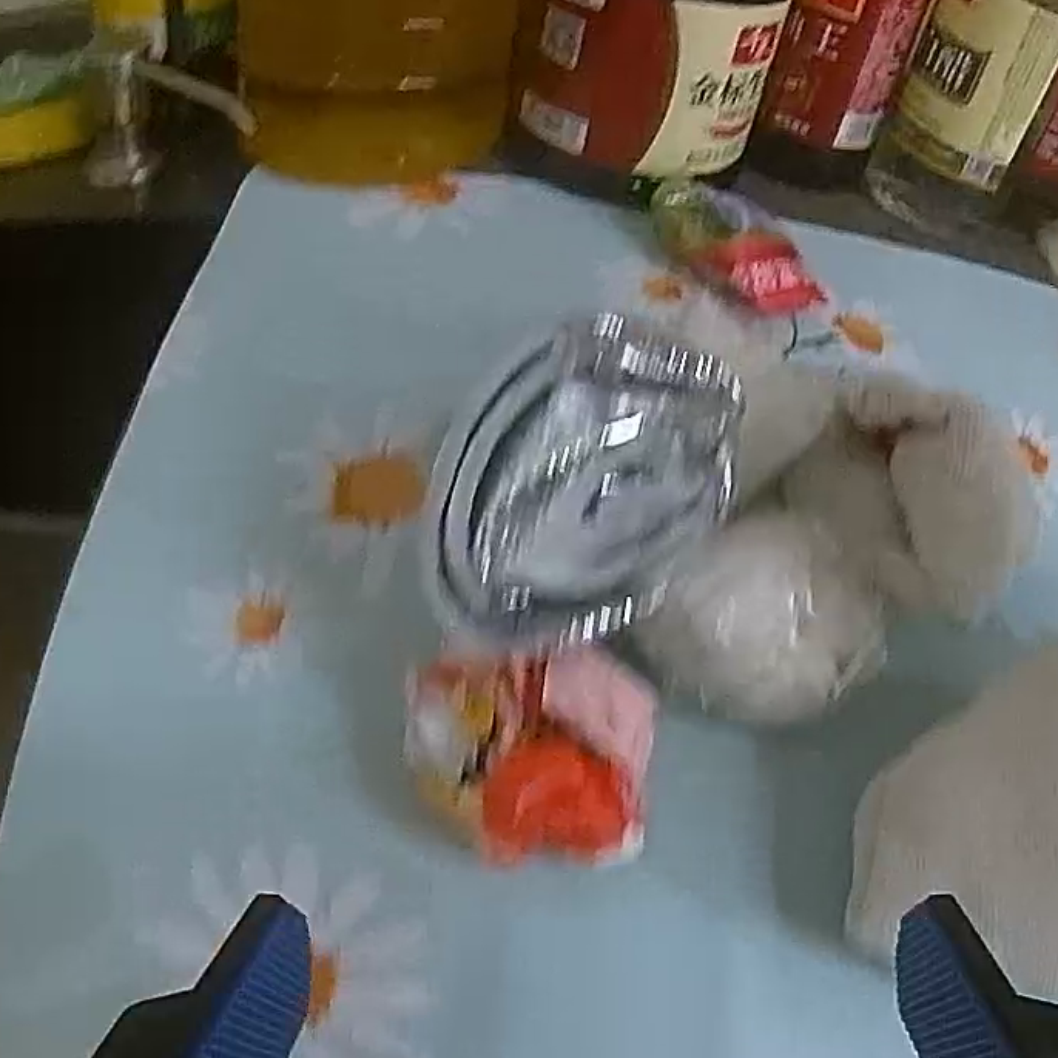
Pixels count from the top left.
Do you know how wide the crumpled foil is? [m] Leave out the unit. 0.050
In the actual world, the soft orange wrapper @ (x=539, y=753) is how far from the crumpled foil @ (x=589, y=477)? [m] Leave out the unit. 0.054
Could you tell me how long the crumpled foil is in the real world? [m] Leave out the unit. 0.072
For this image, determine the depth of the crumpled foil. [m] Leave out the unit. 0.172
